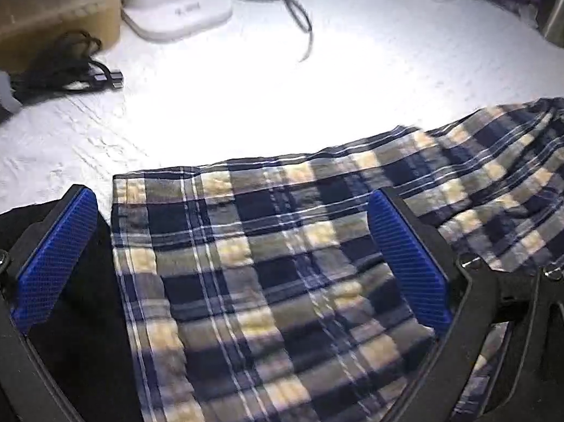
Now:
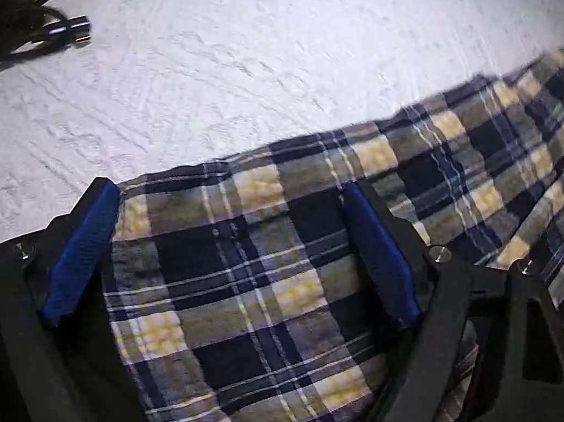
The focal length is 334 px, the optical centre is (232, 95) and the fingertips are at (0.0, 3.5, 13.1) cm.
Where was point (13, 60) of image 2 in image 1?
[66, 93]
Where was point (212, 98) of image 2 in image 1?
[200, 131]
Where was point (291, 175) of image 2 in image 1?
[238, 179]
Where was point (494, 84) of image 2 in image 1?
[413, 132]
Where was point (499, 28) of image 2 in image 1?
[444, 91]
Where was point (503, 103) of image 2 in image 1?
[418, 146]
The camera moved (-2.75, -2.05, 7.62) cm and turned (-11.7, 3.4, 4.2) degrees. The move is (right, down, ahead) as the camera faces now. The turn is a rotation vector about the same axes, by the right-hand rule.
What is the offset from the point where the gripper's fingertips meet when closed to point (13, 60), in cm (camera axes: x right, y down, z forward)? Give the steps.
In image 1: (66, 93)
Lens distortion: too large to triangulate
Depth by eye ≈ 15.0 cm
Right of the camera ≈ -11.7 cm
Down from the camera ≈ -1.9 cm
Offset = (right, down, depth) - fingertips = (-11.7, -1.9, 15.0) - (0.0, 3.5, 13.1) = (-11.7, -5.4, 1.9) cm
Would closing now pinch that exact spot? no
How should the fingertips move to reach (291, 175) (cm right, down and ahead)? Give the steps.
In image 1: (238, 179)
Lens distortion: small
With the camera's turn undone = (238, 179) rotated by (11.7, -3.4, -4.2) degrees = (222, 109)
Parallax in x = 222 - 291 = -69 px
Pixels from centre = 222 - 232 = -10 px
Depth = (focal length × move right - pixels from centre × move ahead) / parallax = (334 × (-2.75) - (-10) × 7.62) / (-69) = (-918.5 - (-76.2)) / (-69) = -842.3 / (-69) = 12.2 cm
Right of the camera = (x - centre x) × depth / focal length = (291 - 232) × 12.2 / 334 = 2.2 cm
Down from the camera = (y - centre y) × depth / focal length = (175 - 95) × 12.2 / 334 = 2.9 cm
Offset = (right, down, depth) - fingertips = (2.2, 2.9, 12.2) - (0.0, 3.5, 13.1) = (2.2, -0.6, -0.9) cm
Would closing now pinch that exact spot? maybe
